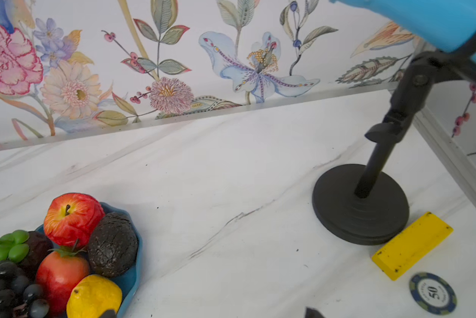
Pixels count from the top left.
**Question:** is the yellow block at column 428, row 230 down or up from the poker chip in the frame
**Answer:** up

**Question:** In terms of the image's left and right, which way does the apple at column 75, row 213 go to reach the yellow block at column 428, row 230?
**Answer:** right

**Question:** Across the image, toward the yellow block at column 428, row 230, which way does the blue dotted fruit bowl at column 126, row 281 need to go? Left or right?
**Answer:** right

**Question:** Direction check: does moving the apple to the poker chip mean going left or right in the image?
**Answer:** right

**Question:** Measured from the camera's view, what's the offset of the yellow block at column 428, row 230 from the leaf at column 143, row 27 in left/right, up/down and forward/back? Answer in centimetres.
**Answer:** right by 36.3 cm / down by 29.2 cm / back by 12.6 cm

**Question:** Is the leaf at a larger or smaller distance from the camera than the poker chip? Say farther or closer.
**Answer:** farther

